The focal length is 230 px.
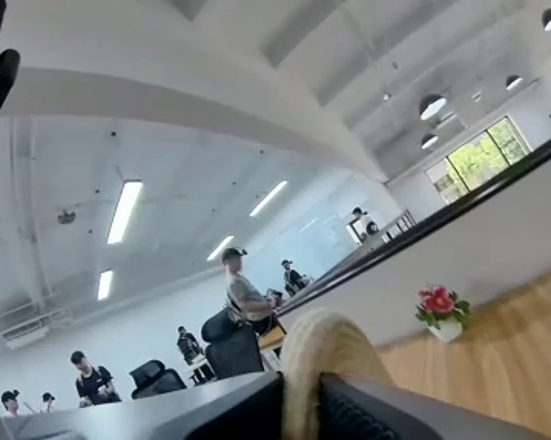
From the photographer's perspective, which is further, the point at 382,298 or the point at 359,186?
the point at 359,186

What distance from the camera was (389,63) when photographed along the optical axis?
3.838 metres

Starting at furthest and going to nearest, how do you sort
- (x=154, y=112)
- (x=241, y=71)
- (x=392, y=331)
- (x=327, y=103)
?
(x=327, y=103) → (x=241, y=71) → (x=154, y=112) → (x=392, y=331)

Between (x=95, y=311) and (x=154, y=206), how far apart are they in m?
2.838

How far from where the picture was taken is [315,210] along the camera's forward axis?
5.748 meters

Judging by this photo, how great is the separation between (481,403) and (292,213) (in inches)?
231.62

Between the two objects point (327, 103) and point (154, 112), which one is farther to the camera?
point (327, 103)

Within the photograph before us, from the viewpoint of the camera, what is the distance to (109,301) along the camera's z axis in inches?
183.71

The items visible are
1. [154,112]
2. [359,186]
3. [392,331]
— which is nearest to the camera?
[392,331]

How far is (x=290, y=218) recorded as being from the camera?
6.076m

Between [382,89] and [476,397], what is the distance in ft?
18.544

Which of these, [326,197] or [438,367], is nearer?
[438,367]

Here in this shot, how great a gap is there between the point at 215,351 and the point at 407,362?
137.9cm

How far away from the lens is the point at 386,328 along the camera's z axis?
1.941ft

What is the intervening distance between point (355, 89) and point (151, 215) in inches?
181.64

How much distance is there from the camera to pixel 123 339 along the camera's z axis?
4.321 meters

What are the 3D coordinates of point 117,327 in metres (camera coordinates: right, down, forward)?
(-3.651, 2.249, 4.411)

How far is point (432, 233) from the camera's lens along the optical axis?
513mm

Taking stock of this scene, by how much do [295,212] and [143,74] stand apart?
5.187m

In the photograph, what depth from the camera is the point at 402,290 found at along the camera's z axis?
1.843 ft

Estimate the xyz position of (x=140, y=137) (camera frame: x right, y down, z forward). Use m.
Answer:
(-1.792, -1.141, 2.923)

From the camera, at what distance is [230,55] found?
2.139 meters

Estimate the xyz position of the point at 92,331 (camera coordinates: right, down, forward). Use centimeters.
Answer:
(-404.1, 220.4, 401.7)
